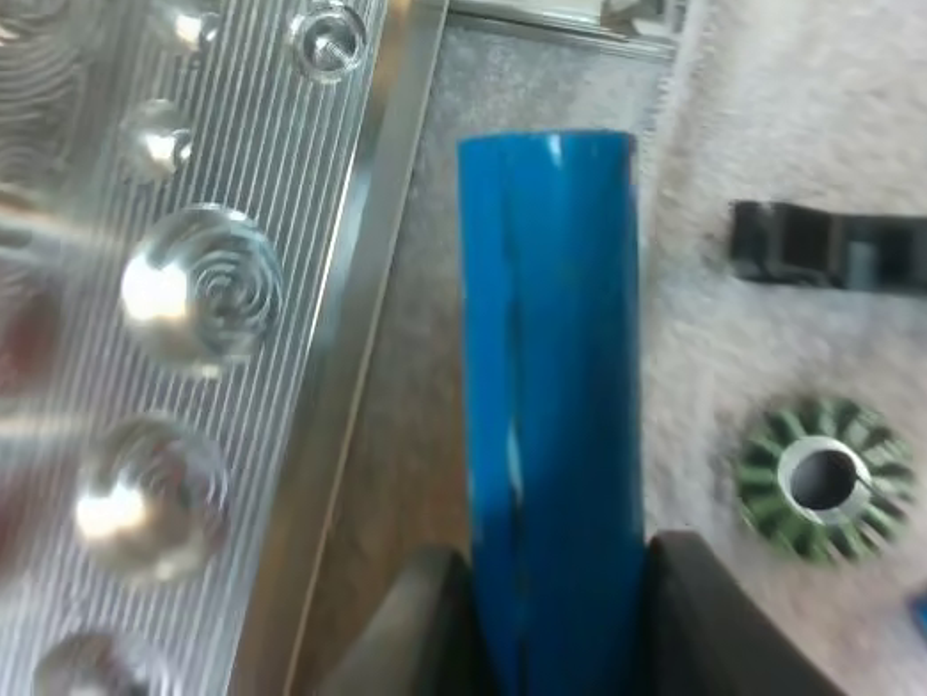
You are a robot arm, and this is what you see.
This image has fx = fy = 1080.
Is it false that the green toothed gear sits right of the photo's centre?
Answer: no
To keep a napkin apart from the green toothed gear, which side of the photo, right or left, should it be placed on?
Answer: left
